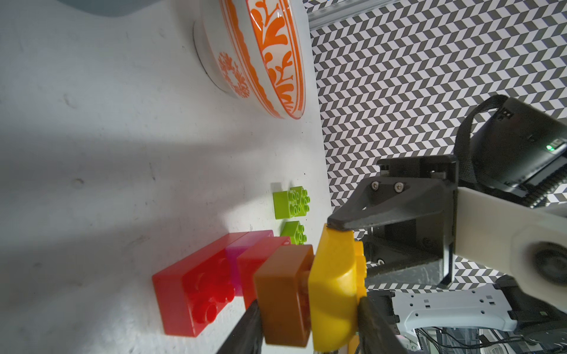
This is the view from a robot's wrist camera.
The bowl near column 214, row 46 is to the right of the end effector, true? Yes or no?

No.

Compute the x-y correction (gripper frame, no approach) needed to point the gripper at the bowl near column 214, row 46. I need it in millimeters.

54 left, then 108 up

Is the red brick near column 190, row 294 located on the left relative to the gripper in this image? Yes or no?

Yes.

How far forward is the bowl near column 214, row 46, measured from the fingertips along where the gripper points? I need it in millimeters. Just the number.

87

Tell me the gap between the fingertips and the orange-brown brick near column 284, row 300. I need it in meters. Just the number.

0.022

